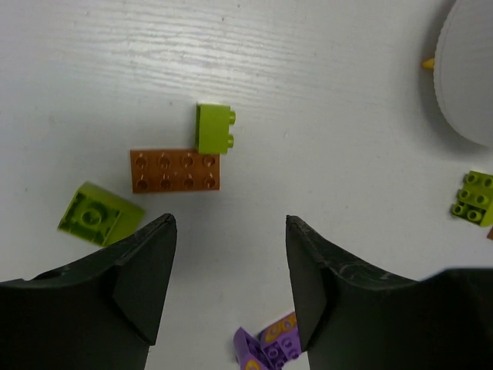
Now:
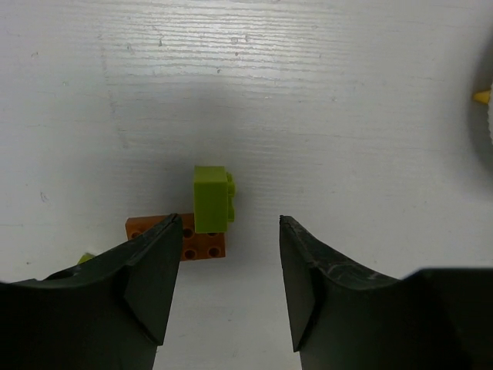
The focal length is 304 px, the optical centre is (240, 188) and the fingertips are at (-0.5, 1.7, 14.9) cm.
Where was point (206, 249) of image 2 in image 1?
[203, 179]
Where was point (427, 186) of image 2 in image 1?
[388, 139]
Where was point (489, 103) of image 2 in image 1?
[433, 65]
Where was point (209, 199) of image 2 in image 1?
[214, 121]
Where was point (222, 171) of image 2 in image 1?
[222, 107]
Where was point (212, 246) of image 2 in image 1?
[209, 176]
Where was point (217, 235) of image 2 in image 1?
[215, 164]
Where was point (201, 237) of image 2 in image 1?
[199, 166]
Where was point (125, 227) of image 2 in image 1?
[129, 156]
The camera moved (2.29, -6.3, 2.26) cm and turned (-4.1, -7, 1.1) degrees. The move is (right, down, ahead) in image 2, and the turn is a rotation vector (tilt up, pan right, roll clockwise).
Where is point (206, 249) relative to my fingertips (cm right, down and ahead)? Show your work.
Same point in image 1: (203, 179)
Lens distortion: small
Without the rotation = (203, 179) rotated by (4.1, 7, -1.1) degrees = (240, 158)
Shift in y = 158 - 249 = -91 px
Pixels from centre = 158 - 188 = -30 px
Depth = (focal length · move down - pixels from centre · move ahead) / shift = (304 · (-6.3) - (-30) · 2.26) / (-91) = (-1915.2 - (-67.8)) / (-91) = -1847.4 / (-91) = 20.3 cm
Right of the camera = (x - centre x) · depth / focal length = (206 - 240) · 20.3 / 304 = -2.3 cm
Down from the camera = (y - centre y) · depth / focal length = (249 - 188) · 20.3 / 304 = 4.1 cm
Offset = (right, down, depth) - fingertips = (-2.3, 4.1, 20.3) - (-0.5, 1.7, 14.9) = (-1.8, 2.4, 5.4) cm
Between the fingers? no
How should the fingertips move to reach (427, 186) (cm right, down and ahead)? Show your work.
Same point in image 1: (388, 139)
Lens distortion: small
Without the rotation = (388, 139) rotated by (4.1, 7, -1.1) degrees = (439, 108)
Shift in y = 108 - 186 = -78 px
Pixels from centre = 108 - 188 = -80 px
Depth = (focal length · move down - pixels from centre · move ahead) / shift = (304 · (-6.3) - (-80) · 2.26) / (-78) = (-1915.2 - (-180.8)) / (-78) = -1734.4 / (-78) = 22.2 cm
Right of the camera ≈ 13.8 cm
Down from the camera ≈ -0.1 cm
Offset = (right, down, depth) - fingertips = (13.8, -0.1, 22.2) - (-0.5, 1.7, 14.9) = (14.3, -1.8, 7.3) cm
Between the fingers? no
